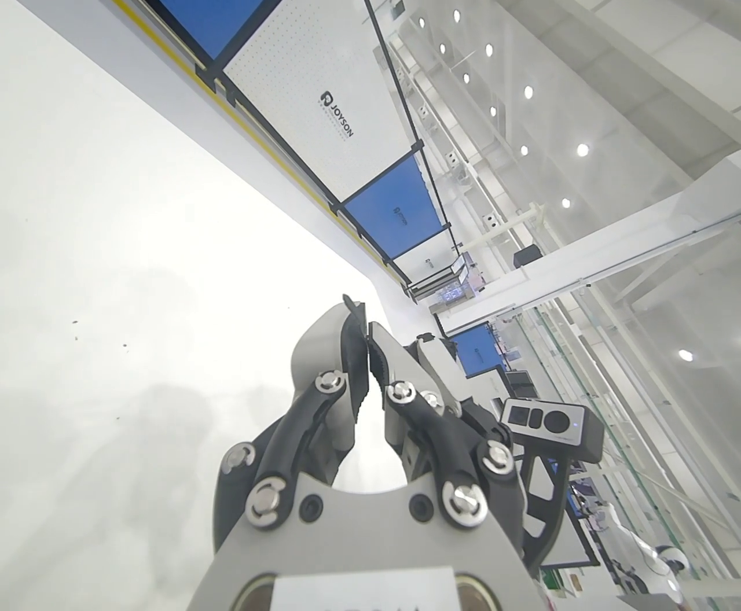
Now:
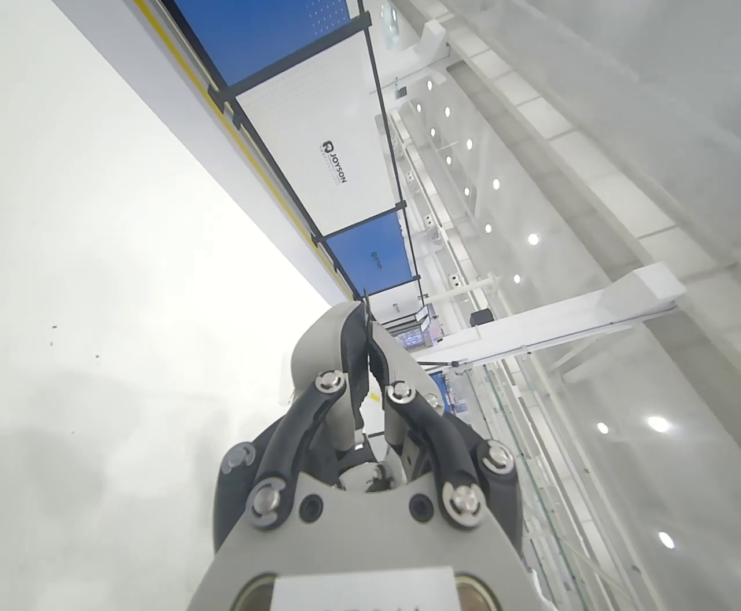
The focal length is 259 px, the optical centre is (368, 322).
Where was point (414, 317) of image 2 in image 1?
[450, 269]
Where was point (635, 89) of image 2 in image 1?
out of view
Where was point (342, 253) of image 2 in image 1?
[363, 217]
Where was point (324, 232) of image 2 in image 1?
[341, 198]
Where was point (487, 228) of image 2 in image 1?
[523, 150]
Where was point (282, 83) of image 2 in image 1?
[265, 38]
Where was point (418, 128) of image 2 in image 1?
[424, 49]
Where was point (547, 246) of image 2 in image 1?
[601, 154]
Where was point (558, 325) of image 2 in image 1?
[622, 247]
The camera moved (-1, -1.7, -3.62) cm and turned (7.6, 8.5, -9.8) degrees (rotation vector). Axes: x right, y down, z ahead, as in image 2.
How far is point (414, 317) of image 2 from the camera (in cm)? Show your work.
Match in image 1: (450, 269)
Lens distortion: small
Without the rotation = (450, 269) rotated by (-7.6, -8.5, 9.8) degrees = (413, 316)
Shift in x = 413 − 414 = -1 px, too small to triangulate
Depth ≈ 395.3 cm
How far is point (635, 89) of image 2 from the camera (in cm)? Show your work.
Match in image 1: out of view, so can't triangulate
Depth ≈ 282.7 cm
